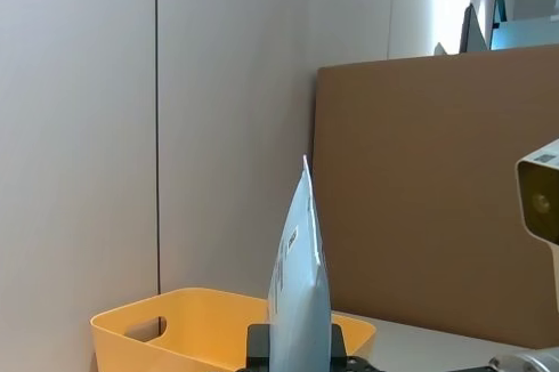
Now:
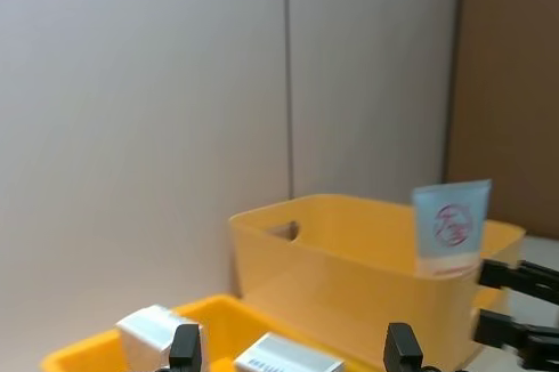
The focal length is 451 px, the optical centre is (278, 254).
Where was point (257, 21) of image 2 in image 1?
[125, 122]
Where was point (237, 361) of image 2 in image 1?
out of view
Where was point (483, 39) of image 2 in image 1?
[332, 146]
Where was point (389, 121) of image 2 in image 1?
[253, 214]
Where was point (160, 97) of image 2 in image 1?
[14, 195]
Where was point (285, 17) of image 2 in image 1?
[154, 120]
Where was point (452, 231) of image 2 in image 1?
hidden
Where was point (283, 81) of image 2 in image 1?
[150, 179]
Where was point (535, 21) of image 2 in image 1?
[372, 136]
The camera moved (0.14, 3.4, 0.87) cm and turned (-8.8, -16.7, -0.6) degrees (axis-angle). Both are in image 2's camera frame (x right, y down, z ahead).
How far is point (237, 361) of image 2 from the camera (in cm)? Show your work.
Same point in image 1: out of view, so can't triangulate
Depth by eye ≈ 28.9 cm
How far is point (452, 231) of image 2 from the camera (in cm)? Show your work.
Same point in image 1: hidden, so can't triangulate
Depth by eye ≈ 41.4 cm
